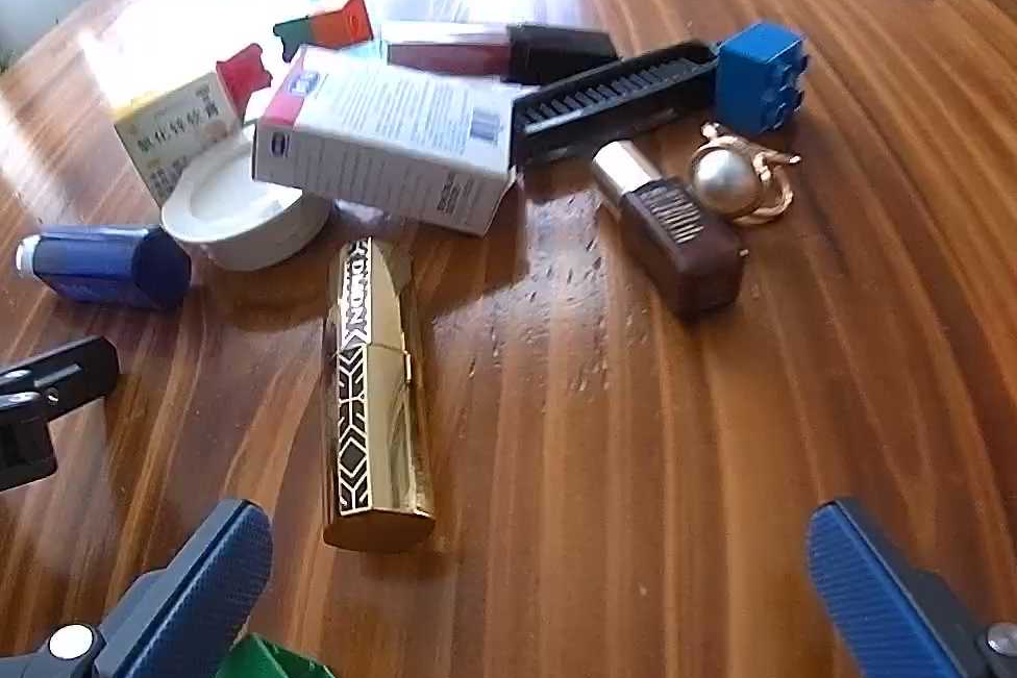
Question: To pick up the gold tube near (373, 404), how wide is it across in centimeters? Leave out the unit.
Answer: 2.1

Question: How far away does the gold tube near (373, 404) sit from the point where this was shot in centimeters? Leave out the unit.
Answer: 13.3

